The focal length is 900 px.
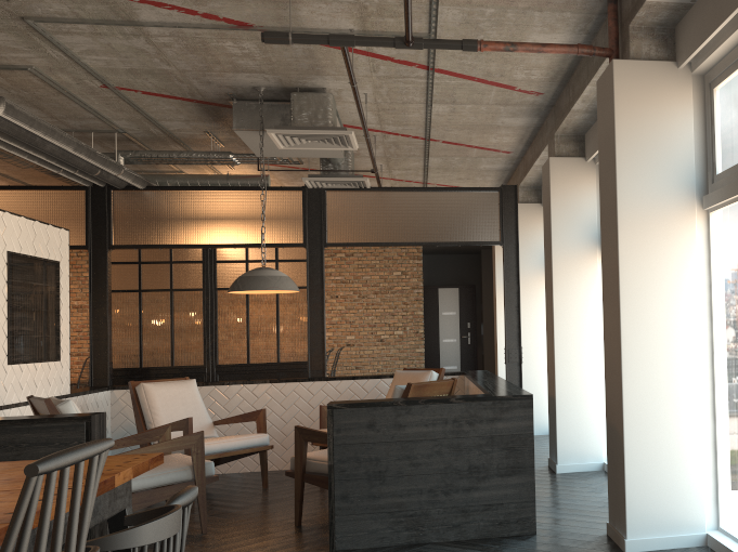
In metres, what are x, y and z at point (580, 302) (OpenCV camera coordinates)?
(1.75, 0.22, 7.46)

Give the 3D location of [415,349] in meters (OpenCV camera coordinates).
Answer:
(0.73, 1.13, 14.26)

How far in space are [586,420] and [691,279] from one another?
298cm

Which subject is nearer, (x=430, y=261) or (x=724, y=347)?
(x=724, y=347)

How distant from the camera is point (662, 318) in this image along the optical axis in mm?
4669

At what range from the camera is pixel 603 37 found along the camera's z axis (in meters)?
5.51

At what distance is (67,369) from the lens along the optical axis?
7.89m

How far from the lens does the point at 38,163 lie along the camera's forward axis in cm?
857

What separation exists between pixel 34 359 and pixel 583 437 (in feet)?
13.5

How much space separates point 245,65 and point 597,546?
407 cm

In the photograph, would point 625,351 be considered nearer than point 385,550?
Yes

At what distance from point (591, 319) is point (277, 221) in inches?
142

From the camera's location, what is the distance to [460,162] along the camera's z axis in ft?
33.5

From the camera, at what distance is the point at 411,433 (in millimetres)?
5297

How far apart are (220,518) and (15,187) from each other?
15.2 feet

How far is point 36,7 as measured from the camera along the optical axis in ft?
19.0

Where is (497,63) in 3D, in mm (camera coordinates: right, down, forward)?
(893, -1506, 6406)

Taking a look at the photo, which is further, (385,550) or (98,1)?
(98,1)

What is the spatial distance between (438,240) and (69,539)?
7.95m

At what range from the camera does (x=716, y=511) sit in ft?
15.2

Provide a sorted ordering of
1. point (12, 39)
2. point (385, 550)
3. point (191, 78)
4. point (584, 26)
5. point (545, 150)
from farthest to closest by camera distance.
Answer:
1. point (545, 150)
2. point (191, 78)
3. point (12, 39)
4. point (584, 26)
5. point (385, 550)

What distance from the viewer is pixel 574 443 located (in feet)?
24.2

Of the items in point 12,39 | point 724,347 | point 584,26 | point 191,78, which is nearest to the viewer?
point 724,347
